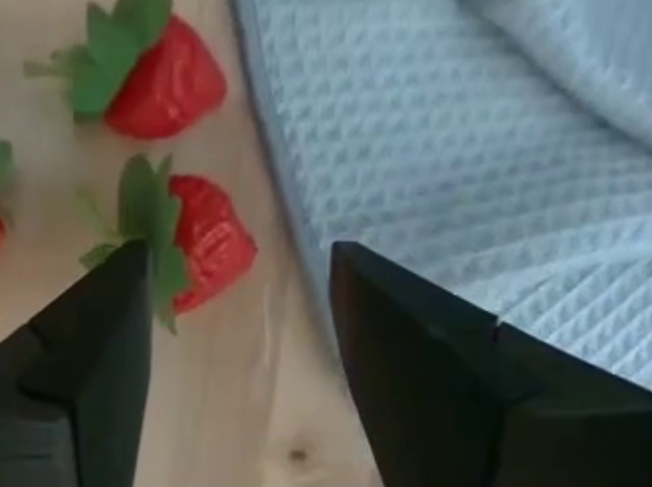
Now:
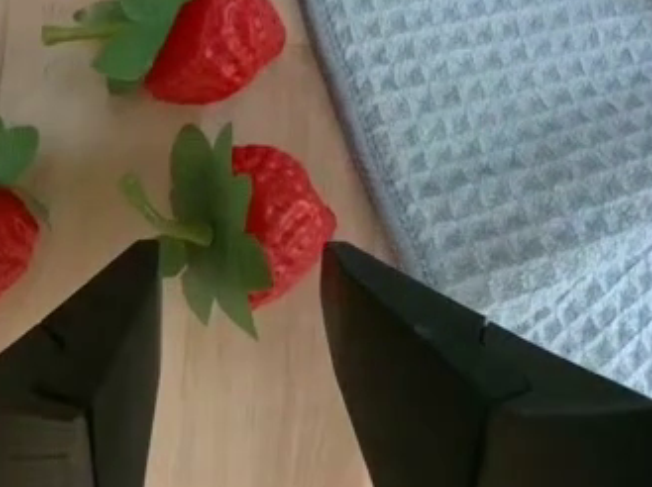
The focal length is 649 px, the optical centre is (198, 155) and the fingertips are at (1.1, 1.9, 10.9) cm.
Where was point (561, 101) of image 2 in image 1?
[455, 165]
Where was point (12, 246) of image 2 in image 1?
out of view
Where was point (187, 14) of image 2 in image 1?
[144, 63]
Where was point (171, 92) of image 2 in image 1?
[125, 125]
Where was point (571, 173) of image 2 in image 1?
[456, 225]
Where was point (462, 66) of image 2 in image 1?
[375, 128]
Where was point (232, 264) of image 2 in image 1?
[160, 271]
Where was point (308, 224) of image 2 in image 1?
[227, 244]
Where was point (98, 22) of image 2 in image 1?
[69, 62]
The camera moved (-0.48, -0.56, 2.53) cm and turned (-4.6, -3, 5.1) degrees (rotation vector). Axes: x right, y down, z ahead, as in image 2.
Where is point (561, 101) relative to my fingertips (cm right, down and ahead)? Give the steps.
Same point in image 1: (455, 165)
Lens distortion: small
Corrected for the turn = (455, 165) rotated by (4.6, 3, -5.1) degrees = (494, 87)
Parallax in x = 494 - 561 = -67 px
Pixels from centre = 494 - 198 = 296 px
Depth = (focal length * move right - pixels from centre * move ahead) / parallax = (649 * (-0.48) - 296 * 2.53) / (-67) = (-311.52 - 748.88) / (-67) = -1060.4 / (-67) = 15.8 cm
Right of the camera = (x - centre x) * depth / focal length = (561 - 198) * 15.8 / 649 = 8.8 cm
Down from the camera = (y - centre y) * depth / focal length = (101 - 155) * 15.8 / 649 = -1.3 cm
Offset = (right, down, depth) - fingertips = (8.8, -1.3, 15.8) - (1.1, 1.9, 10.9) = (7.7, -3.2, 4.9) cm
Would the fingertips close on that exact spot? no
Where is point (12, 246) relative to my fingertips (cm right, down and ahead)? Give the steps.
Same point in image 1: out of view, so can't triangulate
Depth: about 11.5 cm
Right of the camera = (x - centre x) * depth / focal length = (12 - 198) * 11.5 / 649 = -3.3 cm
Down from the camera = (y - centre y) * depth / focal length = (246 - 155) * 11.5 / 649 = 1.6 cm
Offset = (right, down, depth) - fingertips = (-3.3, 1.6, 11.5) - (1.1, 1.9, 10.9) = (-4.4, -0.3, 0.6) cm
Would the fingertips close on that exact spot? maybe
